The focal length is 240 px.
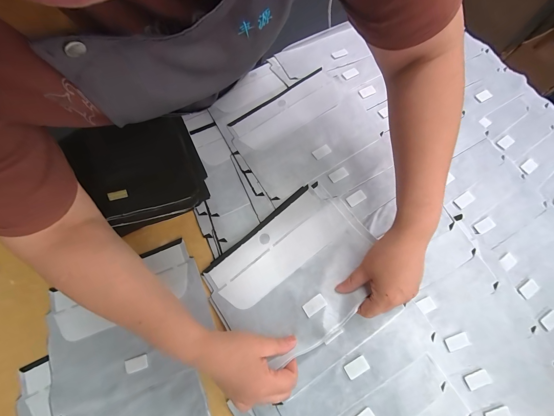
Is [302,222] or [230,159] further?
[230,159]

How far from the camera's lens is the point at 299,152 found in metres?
0.457

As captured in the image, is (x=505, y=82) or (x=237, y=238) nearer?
(x=237, y=238)

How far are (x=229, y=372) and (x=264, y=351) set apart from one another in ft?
0.159

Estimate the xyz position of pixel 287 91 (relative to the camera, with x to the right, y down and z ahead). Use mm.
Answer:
(21, -240, 500)

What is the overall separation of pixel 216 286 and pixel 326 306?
0.182 metres

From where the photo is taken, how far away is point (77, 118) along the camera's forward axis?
240 mm

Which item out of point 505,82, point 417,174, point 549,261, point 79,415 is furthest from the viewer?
point 505,82

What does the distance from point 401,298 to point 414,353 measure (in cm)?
12.8

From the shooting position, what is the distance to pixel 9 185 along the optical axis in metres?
0.201

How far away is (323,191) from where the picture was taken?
16.65 inches

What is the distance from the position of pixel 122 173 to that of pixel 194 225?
204mm

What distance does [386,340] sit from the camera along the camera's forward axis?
14.10 inches

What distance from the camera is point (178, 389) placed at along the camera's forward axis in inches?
14.23

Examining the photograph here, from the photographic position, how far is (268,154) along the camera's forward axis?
0.462 metres

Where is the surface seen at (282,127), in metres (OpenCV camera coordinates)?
(0.012, -0.159, 0.476)

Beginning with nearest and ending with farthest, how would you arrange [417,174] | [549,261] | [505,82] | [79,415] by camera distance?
1. [417,174]
2. [79,415]
3. [549,261]
4. [505,82]

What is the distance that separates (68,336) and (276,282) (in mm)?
345

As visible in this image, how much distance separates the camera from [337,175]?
0.436 m

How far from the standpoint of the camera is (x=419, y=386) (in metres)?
0.343

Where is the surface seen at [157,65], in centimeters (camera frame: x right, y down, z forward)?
(-11.9, -14.2, 24.2)

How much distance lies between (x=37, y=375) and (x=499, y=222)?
78.1 centimetres

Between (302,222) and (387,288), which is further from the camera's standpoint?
(302,222)
